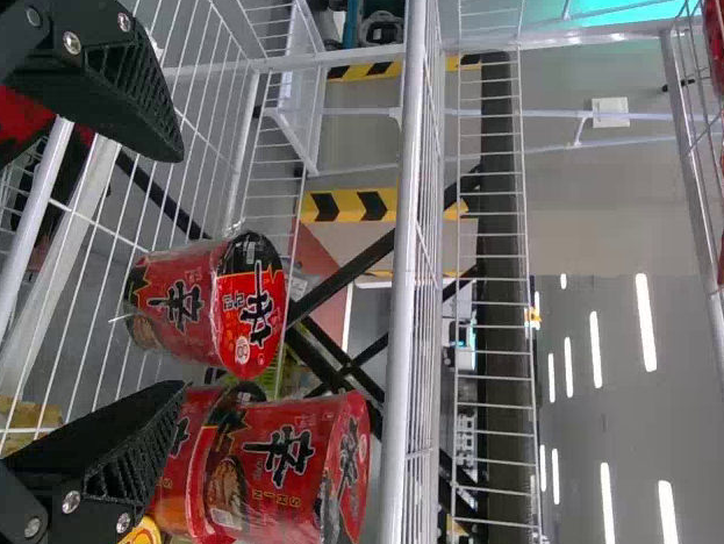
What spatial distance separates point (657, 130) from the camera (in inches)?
60.09

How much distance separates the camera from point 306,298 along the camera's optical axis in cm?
71.0

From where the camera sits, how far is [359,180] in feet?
5.865

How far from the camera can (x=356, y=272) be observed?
0.712 m

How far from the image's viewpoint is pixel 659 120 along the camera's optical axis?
153.8 centimetres

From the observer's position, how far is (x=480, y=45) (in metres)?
0.592

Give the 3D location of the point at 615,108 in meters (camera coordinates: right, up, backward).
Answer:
(0.893, 0.578, -1.593)

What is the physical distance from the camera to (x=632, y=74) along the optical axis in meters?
1.628

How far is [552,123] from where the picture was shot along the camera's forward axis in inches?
64.56

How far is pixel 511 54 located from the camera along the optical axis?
596 mm

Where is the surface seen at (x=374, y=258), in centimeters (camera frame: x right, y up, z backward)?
(2.0, 2.1, -71.3)
